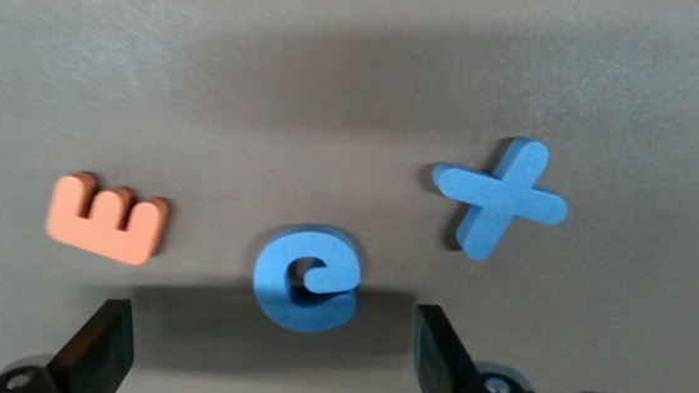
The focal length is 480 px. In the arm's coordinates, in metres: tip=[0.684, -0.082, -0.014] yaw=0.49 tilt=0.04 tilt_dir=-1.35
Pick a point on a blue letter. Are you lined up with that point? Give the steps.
Blue letter: pixel (321, 307)
Going straight down, the gripper lands at: (274, 326)
Gap right in the image ≈ 0.016 m
Gap up in the image ≈ 0.015 m
Image right, in the arm's axes = (cos(yaw), sin(yaw)) = (cos(0.49), sin(0.49)) = (0.882, 0.471)
Image up, in the arm's axes = (-sin(yaw), cos(yaw)) = (-0.471, 0.882)
Move = gap right * image right + gap up * image up = 0.016 * (0.882, 0.471) + 0.015 * (-0.471, 0.882) = (0.007, 0.021) m
Target = tip + move = (0.684, -0.082) + (0.007, 0.021) = (0.691, -0.061) m
Distance to move = sqrt(0.007^2 + 0.021^2) = 0.022 m
Lined up (within 0.02 m)? 0.022 >= 0.02, so no
